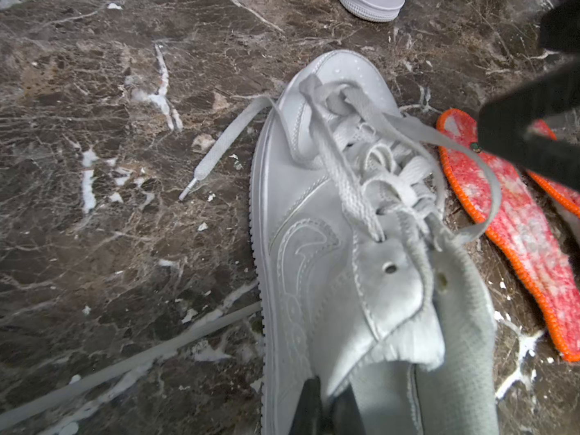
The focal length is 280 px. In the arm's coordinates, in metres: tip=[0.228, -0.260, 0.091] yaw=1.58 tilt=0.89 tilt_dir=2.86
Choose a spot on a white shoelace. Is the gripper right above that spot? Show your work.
White shoelace: at (370, 150)
Where the gripper would land: (277, 372)
Error right in the image ≈ 0.017 m
Error up in the image ≈ 0.087 m
Image right, in the arm's axes = (cos(yaw), sin(yaw)) = (cos(1.58), sin(1.58)) = (-0.009, 1.000)
Image up, in the arm's axes = (-sin(yaw), cos(yaw)) = (-1.000, -0.009)
Move = error right × image right + error up × image up = 0.017 × (-0.009, 1.000) + 0.087 × (-1.000, -0.009) = (-0.087, 0.016) m
Goal = tip + move = (0.228, -0.260) + (-0.087, 0.016) = (0.141, -0.244) m
Distance to move = √((-0.087)² + 0.016²) = 0.088 m
Lined up (within 0.02 m)? 0.088 ≥ 0.02, so no
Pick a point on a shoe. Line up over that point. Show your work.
Shoe: at (375, 295)
Where the gripper would land: (277, 372)
Error right in the image ≈ 0.006 m
Error up in the image ≈ 0.026 m
Image right, in the arm's axes = (cos(yaw), sin(yaw)) = (cos(1.58), sin(1.58)) = (-0.009, 1.000)
Image up, in the arm's axes = (-sin(yaw), cos(yaw)) = (-1.000, -0.009)
Move = error right × image right + error up × image up = 0.006 × (-0.009, 1.000) + 0.026 × (-1.000, -0.009) = (-0.026, 0.006) m
Goal = tip + move = (0.228, -0.260) + (-0.026, 0.006) = (0.202, -0.254) m
Distance to move = √((-0.026)² + 0.006²) = 0.027 m
Lined up before moving (within 0.02 m)? 0.027 ≥ 0.02, so no
